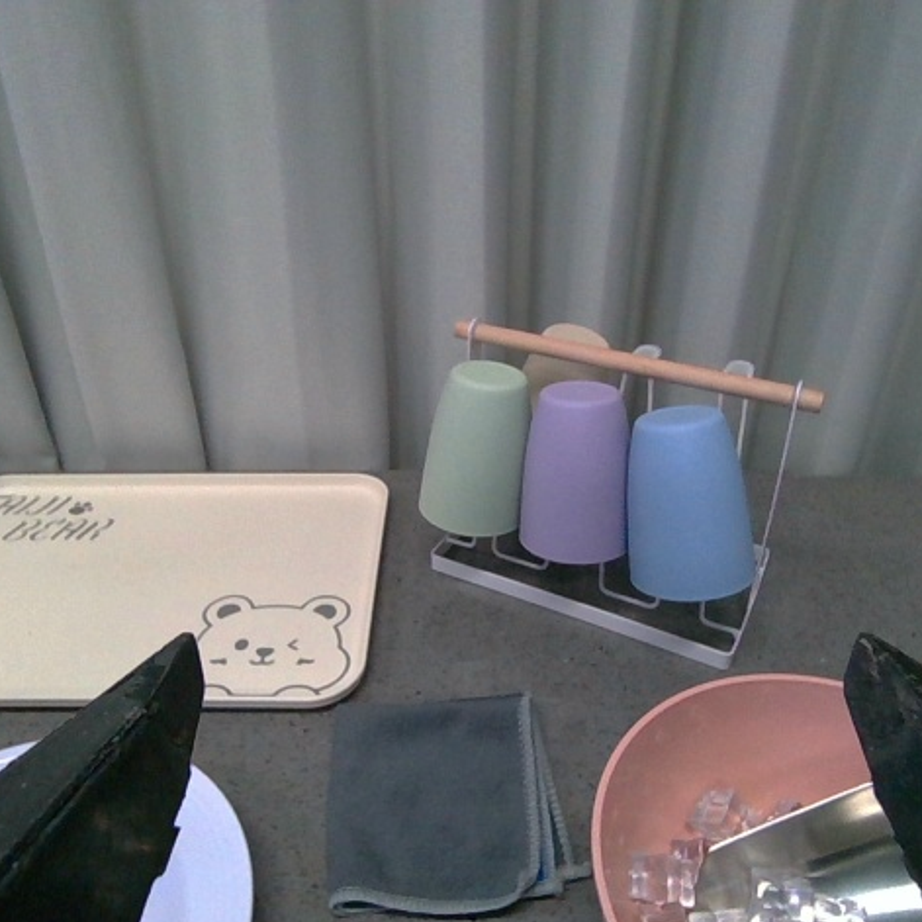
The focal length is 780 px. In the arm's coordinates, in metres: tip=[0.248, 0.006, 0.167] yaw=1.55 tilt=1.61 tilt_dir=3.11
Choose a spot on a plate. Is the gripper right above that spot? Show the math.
Plate: at (202, 895)
Where the gripper would land: below the picture
Offset right in the picture ≈ -0.127 m
Offset up in the picture ≈ 0.149 m
Picture right, in the arm's axes = (cos(yaw), sin(yaw)) = (cos(1.55), sin(1.55)) = (0.021, 1.000)
Picture up, in the arm's axes = (-sin(yaw), cos(yaw)) = (-1.000, 0.021)
Move = offset right × picture right + offset up × picture up = -0.127 × (0.021, 1.000) + 0.149 × (-1.000, 0.021) = (-0.152, -0.124) m
New position = tip + move = (0.248, 0.006) + (-0.152, -0.124) = (0.096, -0.118) m
Distance to move = √((-0.152)² + (-0.124)²) = 0.196 m
Lined up (within 0.02 m)? 0.196 ≥ 0.02, so no
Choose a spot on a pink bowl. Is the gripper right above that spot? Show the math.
Pink bowl: at (772, 738)
Where the gripper would land: below the picture
Offset right in the picture ≈ 0.146 m
Offset up in the picture ≈ 0.197 m
Picture right, in the arm's axes = (cos(yaw), sin(yaw)) = (cos(1.55), sin(1.55)) = (0.021, 1.000)
Picture up, in the arm's axes = (-sin(yaw), cos(yaw)) = (-1.000, 0.021)
Move = offset right × picture right + offset up × picture up = 0.146 × (0.021, 1.000) + 0.197 × (-1.000, 0.021) = (-0.194, 0.150) m
New position = tip + move = (0.248, 0.006) + (-0.194, 0.150) = (0.054, 0.156) m
Distance to move = √((-0.194)² + 0.150²) = 0.245 m
Lined up (within 0.02 m)? 0.245 ≥ 0.02, so no
